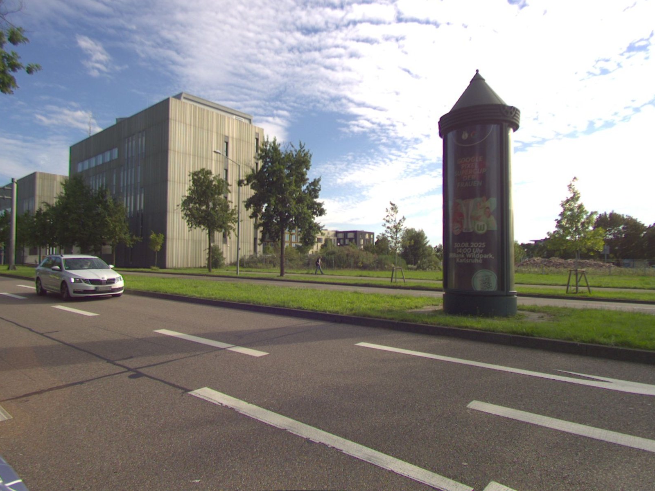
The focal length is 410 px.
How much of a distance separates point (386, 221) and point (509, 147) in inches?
670

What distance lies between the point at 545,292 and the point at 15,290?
76.5 ft

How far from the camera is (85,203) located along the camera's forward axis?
186 feet

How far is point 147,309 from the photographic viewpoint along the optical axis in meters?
10.6

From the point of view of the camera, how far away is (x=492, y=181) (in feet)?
28.6

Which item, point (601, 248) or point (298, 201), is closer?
point (601, 248)

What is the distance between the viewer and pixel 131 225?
202 ft

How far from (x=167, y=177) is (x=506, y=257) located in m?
54.6

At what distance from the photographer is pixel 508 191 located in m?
8.70

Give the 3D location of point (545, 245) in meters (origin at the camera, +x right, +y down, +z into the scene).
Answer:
(10.13, -0.02, 19.66)

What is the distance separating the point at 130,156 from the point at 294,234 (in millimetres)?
43105

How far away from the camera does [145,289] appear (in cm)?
1445

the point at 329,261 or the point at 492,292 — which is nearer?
the point at 492,292

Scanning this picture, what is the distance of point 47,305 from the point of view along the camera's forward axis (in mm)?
11663

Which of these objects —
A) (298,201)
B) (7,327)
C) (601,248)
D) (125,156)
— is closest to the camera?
(7,327)

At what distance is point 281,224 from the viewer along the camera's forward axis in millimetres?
30734

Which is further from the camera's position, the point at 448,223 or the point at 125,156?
the point at 125,156

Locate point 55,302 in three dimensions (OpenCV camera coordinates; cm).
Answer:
(-856, 174, 1238)

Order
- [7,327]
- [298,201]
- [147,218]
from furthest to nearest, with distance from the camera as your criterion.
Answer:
1. [147,218]
2. [298,201]
3. [7,327]

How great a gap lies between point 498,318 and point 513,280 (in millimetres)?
886

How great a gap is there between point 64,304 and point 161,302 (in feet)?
9.44

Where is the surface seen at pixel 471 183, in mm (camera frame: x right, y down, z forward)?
(3034, -1269, 8828)

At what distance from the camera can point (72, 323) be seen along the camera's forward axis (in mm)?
8524
